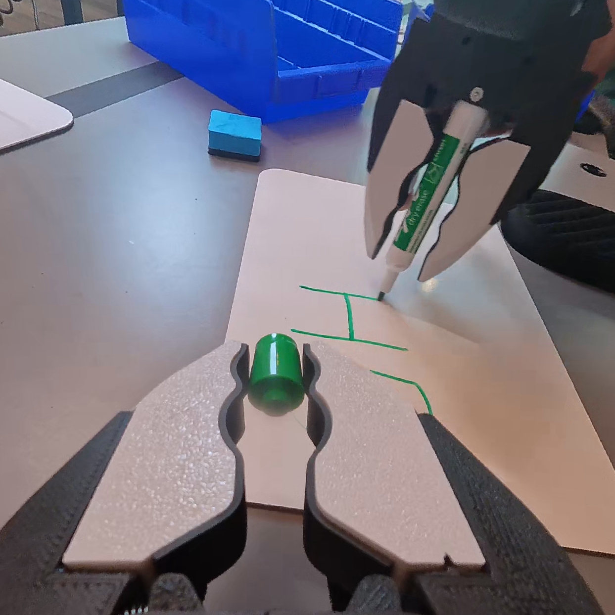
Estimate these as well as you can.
In the actual world, the spot at x=134, y=204 is how far from the blue eraser seen at x=234, y=135? -> 4.9 inches.
In the actual world, the blue plastic bin seen at x=254, y=27 is how far from the spot at x=397, y=304? -> 12.2 inches.
In the actual world, the spot at x=539, y=438 is how far from the spot at x=287, y=108? -> 16.3 inches.
In the actual world, the spot at x=591, y=529 is how far from the spot at x=12, y=305? -> 13.1 inches.
